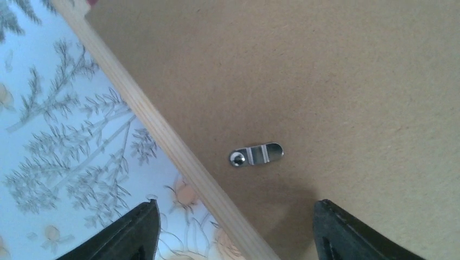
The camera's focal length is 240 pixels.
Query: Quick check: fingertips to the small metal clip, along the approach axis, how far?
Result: ~1.8 cm
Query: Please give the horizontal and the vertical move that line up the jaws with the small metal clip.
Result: 1.1 cm right, then 1.7 cm up
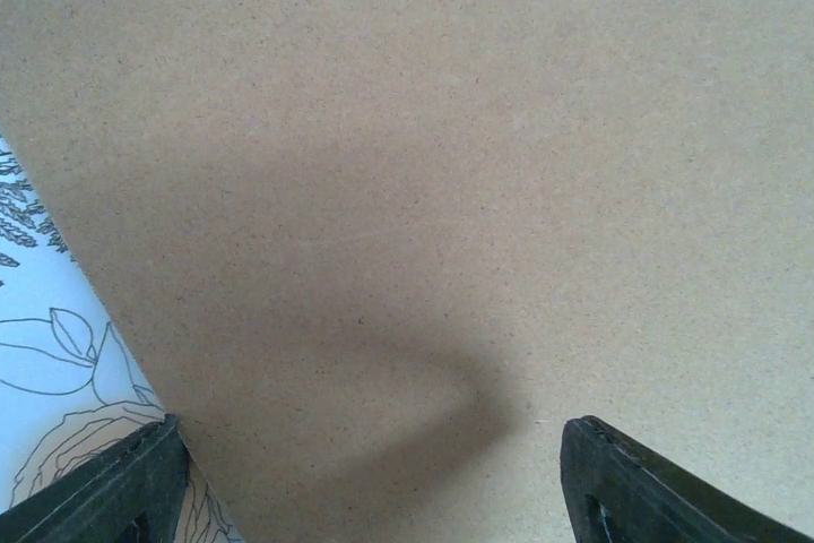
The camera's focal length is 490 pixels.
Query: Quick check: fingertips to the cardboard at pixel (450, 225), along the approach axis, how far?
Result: ~3.4 cm
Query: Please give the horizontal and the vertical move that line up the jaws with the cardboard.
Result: 1.7 cm right, then 3.3 cm up
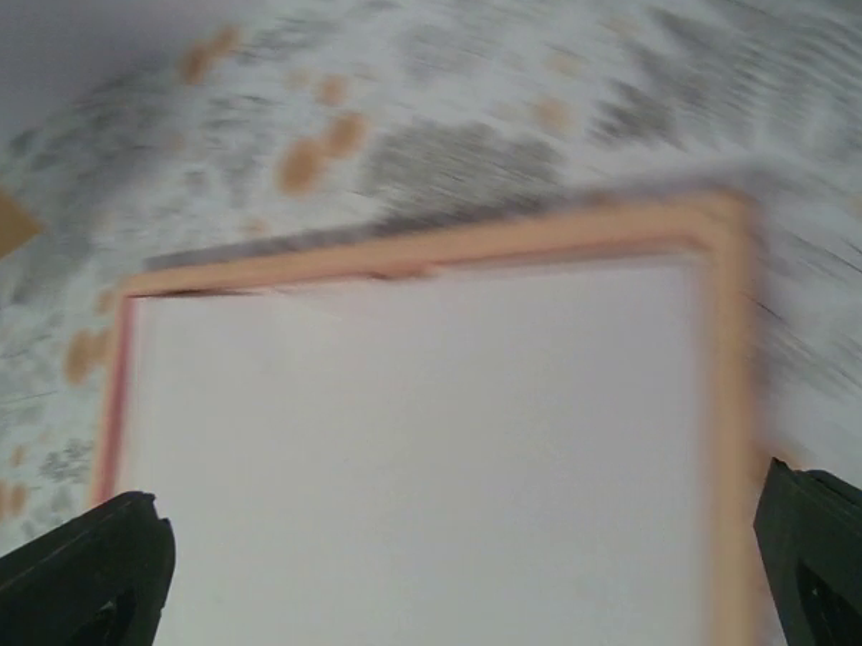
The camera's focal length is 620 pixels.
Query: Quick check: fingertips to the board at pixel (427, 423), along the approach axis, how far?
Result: ~18.9 cm
